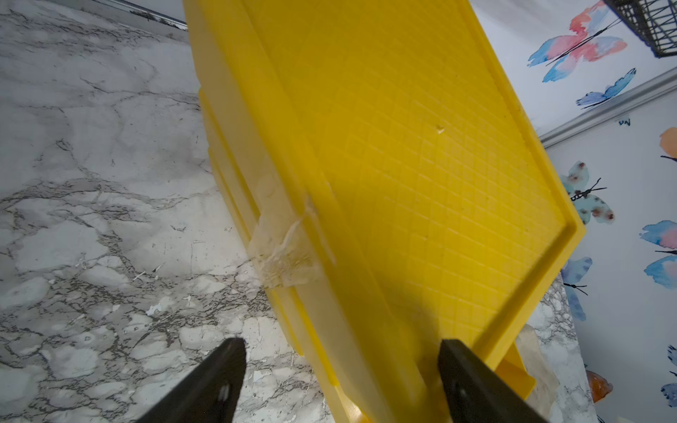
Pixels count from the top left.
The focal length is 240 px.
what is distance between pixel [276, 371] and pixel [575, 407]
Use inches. 23.9
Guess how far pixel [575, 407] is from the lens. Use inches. 18.5
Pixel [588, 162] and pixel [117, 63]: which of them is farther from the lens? pixel [588, 162]
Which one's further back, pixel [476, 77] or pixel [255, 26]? pixel [476, 77]
